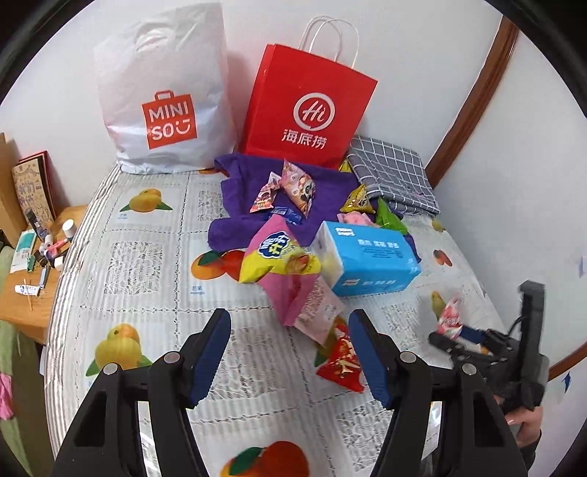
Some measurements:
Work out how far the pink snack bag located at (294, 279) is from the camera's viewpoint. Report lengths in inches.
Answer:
Around 10in
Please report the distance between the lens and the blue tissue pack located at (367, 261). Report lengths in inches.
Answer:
Around 11in
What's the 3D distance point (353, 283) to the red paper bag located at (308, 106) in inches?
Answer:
Around 13in
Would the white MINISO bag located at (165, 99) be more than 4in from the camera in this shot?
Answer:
Yes
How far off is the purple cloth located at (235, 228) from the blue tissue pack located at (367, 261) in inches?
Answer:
Around 7in
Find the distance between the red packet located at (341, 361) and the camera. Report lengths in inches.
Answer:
Around 8in
